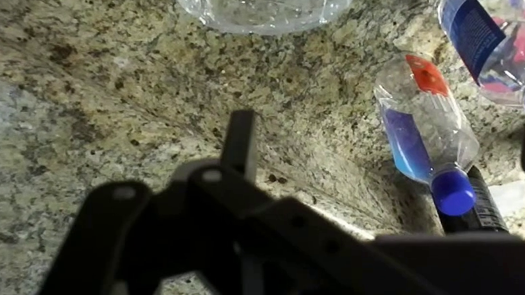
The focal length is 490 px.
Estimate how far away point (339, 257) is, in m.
0.08
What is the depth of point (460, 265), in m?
0.09
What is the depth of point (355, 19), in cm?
49.0
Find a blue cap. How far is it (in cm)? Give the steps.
Location: (451, 189)
Endpoints: (443, 171), (462, 214)
Span in pixels = √((462 − 443)² + (214 − 171)²) = 47 px
Real span ≈ 3.6 cm
Distance = focal length × real span / span in pixels = 490 × 3.6 / 47 = 37.5 cm
